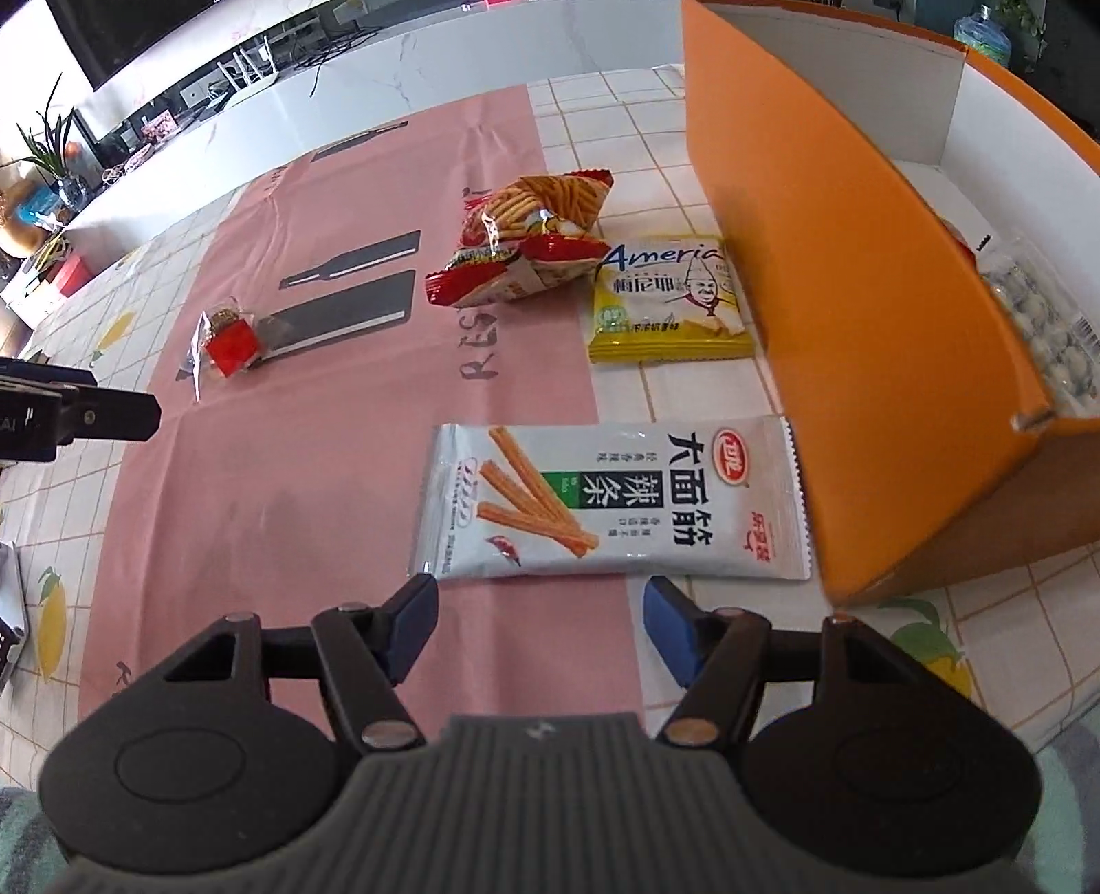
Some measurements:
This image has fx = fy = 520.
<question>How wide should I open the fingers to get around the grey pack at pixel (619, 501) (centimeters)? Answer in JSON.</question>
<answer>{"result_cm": 5.4}</answer>
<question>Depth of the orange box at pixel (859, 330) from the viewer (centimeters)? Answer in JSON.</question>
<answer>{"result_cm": 11.7}</answer>
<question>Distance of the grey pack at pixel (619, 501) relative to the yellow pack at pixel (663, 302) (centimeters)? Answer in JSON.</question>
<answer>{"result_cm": 8.7}</answer>
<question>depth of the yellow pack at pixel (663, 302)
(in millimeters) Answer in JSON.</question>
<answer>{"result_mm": 201}</answer>
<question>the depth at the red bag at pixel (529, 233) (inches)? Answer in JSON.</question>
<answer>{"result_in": 7.6}</answer>
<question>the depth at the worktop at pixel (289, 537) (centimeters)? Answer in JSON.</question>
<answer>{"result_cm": 20.0}</answer>
